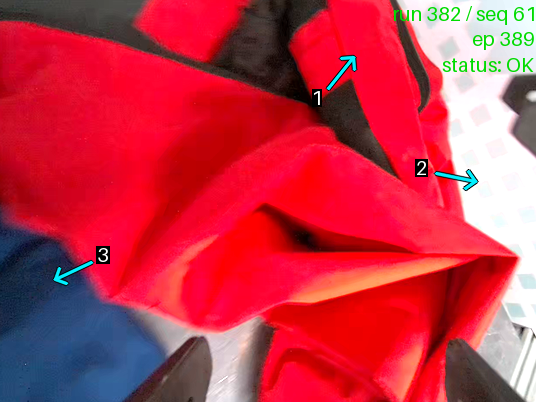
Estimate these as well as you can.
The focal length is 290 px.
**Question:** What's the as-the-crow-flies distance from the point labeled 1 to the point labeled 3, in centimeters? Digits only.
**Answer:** 26

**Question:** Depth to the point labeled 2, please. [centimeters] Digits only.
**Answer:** 48

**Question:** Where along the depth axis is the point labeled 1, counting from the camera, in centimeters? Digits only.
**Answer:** 23

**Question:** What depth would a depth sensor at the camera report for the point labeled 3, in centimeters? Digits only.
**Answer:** 22

